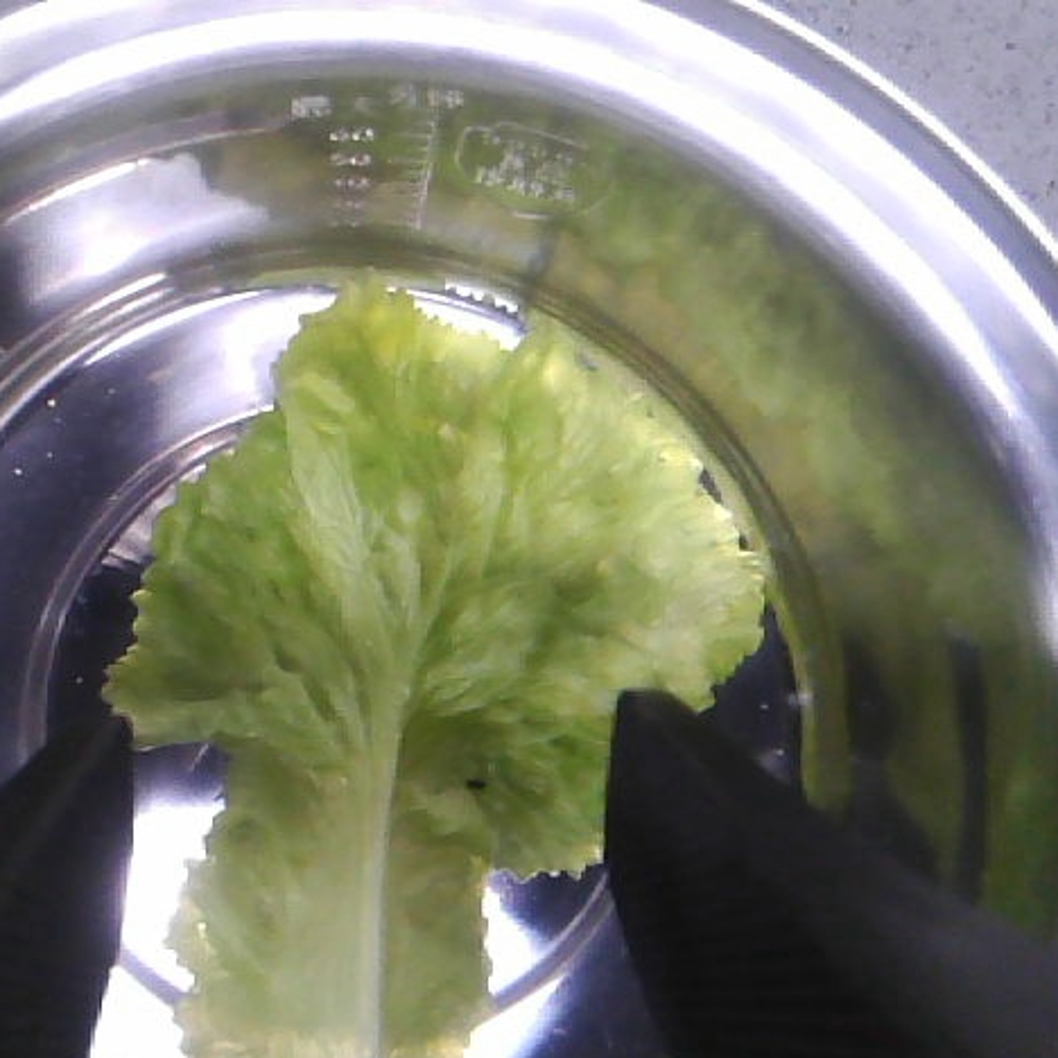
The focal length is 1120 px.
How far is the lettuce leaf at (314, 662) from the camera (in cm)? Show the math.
Actual size ≈ 10.7 cm
Opposite edges: (154, 546), (590, 862)
Size in the image = √((590 - 154)² + (862 - 546)²) = 538 px
Distance from the camera = focal length · actual size / size in the image = 1120 · 10.7 / 538 = 22.3 cm
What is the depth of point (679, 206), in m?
0.19
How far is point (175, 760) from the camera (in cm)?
21.7
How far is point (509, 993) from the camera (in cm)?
19.8
